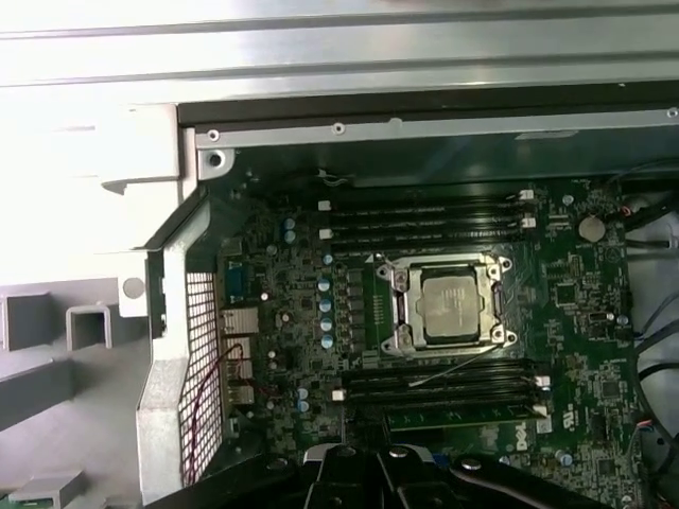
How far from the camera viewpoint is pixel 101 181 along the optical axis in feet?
0.544

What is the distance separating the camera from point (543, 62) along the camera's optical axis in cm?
34.5

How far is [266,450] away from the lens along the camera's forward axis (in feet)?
1.015

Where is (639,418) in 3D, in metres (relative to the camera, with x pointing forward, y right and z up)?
(0.316, 0.229, -0.121)

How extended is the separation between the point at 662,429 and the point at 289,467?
328mm

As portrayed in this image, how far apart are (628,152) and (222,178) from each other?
0.241m

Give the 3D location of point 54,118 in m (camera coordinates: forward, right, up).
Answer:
(0.334, -0.227, 0.113)

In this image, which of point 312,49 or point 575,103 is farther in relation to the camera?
point 312,49

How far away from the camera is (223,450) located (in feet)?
0.884

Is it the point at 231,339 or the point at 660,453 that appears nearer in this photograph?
the point at 231,339

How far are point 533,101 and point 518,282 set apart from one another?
0.180 m

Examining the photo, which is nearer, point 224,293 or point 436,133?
point 436,133

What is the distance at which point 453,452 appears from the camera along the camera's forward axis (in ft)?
1.021

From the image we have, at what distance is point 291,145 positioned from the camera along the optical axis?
0.560 feet

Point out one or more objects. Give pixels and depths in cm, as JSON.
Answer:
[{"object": "cpu", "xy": [451, 305], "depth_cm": 30.8}, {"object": "socket", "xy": [398, 308], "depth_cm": 31.0}]

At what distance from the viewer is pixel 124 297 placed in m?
0.177

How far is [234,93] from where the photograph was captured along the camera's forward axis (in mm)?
339

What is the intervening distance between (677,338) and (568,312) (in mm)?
99
